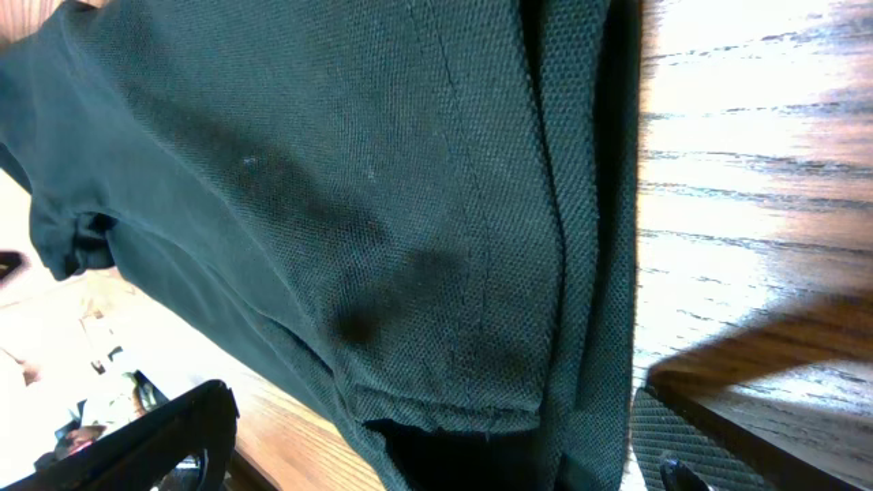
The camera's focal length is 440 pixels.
1. What distance lies between the T-shirt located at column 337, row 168 and the tips of the gripper? (in centimeters) Tell me briefly.
Looks like 6.0 centimetres.
